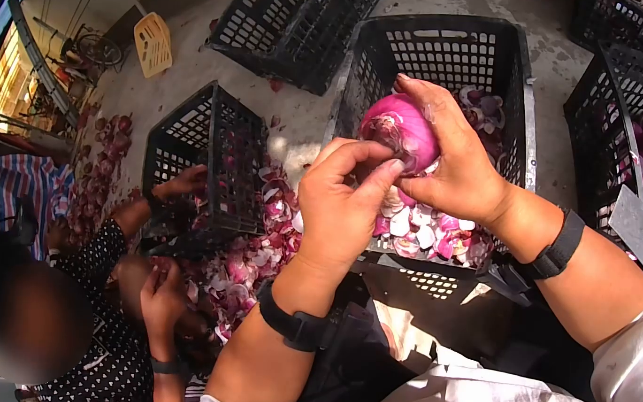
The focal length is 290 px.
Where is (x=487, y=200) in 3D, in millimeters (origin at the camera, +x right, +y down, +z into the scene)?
(137, -3, 211)

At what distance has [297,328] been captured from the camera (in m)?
0.23

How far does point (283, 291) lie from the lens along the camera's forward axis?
0.23 metres

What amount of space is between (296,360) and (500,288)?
0.696ft

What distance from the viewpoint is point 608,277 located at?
0.14 m

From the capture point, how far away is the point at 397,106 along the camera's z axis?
21.9 centimetres

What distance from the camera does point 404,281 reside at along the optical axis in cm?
64.7

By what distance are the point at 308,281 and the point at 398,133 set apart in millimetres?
139

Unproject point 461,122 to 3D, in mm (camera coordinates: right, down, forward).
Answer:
(115, -68, 214)

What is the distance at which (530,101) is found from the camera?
351 mm

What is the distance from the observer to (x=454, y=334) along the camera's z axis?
570 mm

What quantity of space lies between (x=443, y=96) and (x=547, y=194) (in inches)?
21.77

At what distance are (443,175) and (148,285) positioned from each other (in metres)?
0.46

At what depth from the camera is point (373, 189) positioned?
22.7 centimetres

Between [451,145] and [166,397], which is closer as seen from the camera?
[451,145]

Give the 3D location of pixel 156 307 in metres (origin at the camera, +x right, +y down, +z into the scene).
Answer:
(-0.273, 0.161, 0.385)

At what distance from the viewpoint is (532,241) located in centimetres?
19.1

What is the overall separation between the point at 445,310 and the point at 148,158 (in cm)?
100.7

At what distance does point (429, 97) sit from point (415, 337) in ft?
1.95

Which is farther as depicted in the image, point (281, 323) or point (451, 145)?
point (281, 323)
